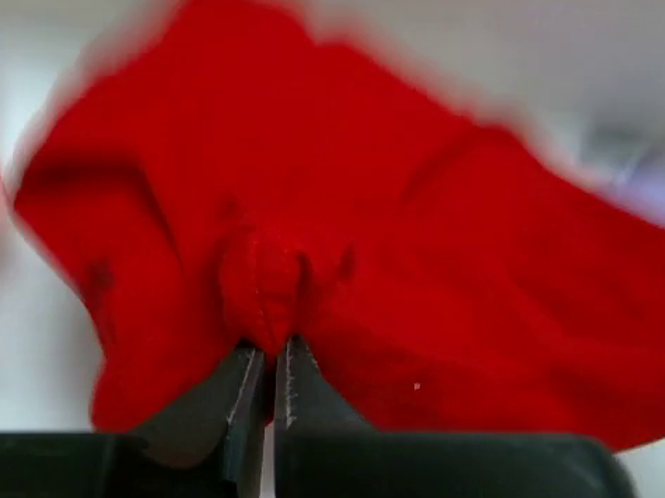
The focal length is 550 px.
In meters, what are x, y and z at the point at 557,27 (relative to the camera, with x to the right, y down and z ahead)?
(0.253, -0.250, 0.651)

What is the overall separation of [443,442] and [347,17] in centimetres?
61.6

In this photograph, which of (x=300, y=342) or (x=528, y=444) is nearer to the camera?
(x=528, y=444)

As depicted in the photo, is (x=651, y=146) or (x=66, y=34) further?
(x=651, y=146)

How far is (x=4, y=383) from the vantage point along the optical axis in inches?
16.65

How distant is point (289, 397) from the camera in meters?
0.094

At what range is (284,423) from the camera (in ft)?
0.269

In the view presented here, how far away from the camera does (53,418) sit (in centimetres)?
42.4

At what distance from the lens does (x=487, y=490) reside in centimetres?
3.2

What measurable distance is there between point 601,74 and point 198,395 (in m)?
0.777

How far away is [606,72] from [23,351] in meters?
0.741

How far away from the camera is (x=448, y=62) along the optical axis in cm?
67.6

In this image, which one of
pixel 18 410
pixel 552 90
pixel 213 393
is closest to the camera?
pixel 213 393

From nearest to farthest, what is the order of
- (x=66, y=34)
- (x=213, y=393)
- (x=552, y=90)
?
1. (x=213, y=393)
2. (x=66, y=34)
3. (x=552, y=90)

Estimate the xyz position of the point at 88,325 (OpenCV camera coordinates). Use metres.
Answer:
(-0.216, 0.068, 0.470)

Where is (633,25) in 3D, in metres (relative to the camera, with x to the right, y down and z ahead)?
(0.344, -0.255, 0.667)

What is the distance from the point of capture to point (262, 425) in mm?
85

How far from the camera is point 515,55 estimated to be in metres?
0.681

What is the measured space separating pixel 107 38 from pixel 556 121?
23.66 inches

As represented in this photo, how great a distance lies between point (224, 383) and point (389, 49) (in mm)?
605

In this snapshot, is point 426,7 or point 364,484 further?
point 426,7

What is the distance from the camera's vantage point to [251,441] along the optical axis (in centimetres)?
8.3

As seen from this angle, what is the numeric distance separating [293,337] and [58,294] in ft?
1.356
